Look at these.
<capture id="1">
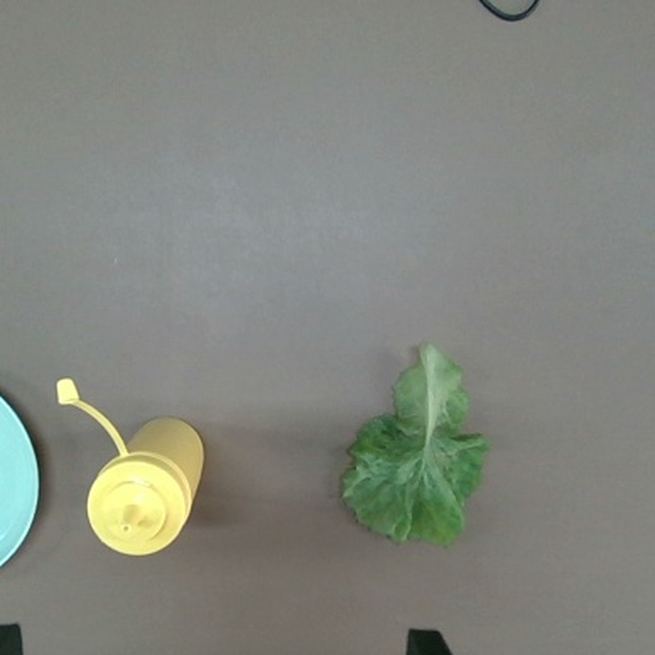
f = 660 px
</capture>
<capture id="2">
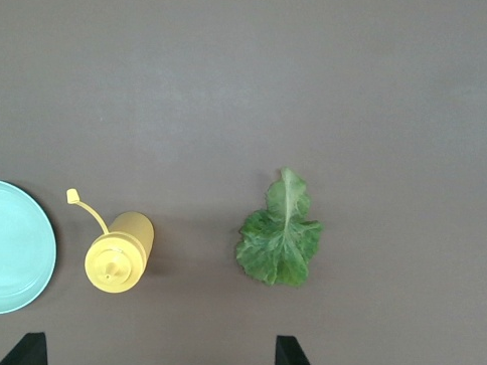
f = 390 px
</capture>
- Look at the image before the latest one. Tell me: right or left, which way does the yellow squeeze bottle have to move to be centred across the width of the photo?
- Right.
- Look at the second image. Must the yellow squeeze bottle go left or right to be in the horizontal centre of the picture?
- Right.
